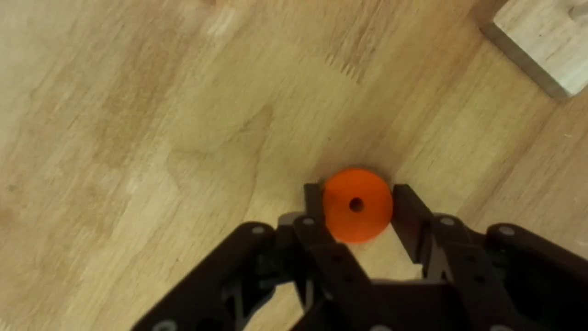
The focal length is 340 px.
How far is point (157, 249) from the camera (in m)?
0.19
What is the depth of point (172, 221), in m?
0.18
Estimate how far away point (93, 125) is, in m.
0.18
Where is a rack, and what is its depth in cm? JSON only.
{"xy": [542, 37], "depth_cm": 15.6}
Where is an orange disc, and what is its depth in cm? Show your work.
Pixel: (356, 228)
Edge pixels: (354, 167), (362, 243)
Span in the image = √((362 - 354)² + (243 - 167)²) = 76 px
True span ≈ 3.6 cm
Distance from the camera = focal length × true span / span in the image = 340 × 3.6 / 76 = 16.1 cm
